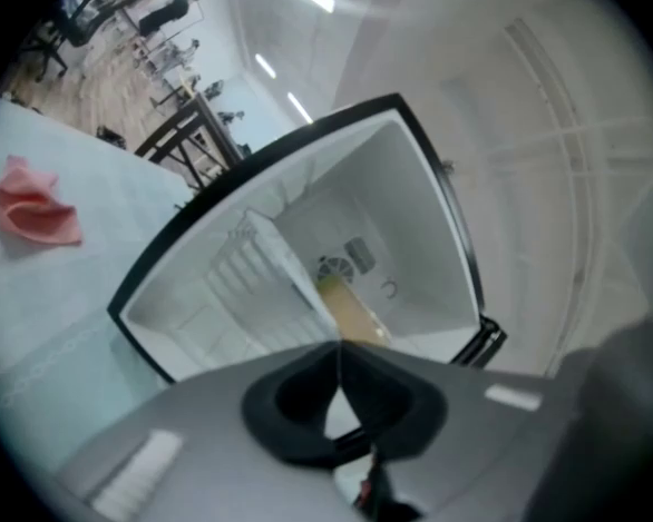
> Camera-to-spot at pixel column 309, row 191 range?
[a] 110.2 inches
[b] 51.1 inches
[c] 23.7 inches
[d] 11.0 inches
d
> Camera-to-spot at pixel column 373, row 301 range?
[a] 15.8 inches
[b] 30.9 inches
a
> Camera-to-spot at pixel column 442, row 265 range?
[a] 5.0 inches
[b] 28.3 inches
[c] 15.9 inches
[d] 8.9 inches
d
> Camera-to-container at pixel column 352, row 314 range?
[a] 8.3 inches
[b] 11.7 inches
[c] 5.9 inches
a
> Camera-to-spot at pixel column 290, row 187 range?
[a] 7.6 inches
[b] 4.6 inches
a
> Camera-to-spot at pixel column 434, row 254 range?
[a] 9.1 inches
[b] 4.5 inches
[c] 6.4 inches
a
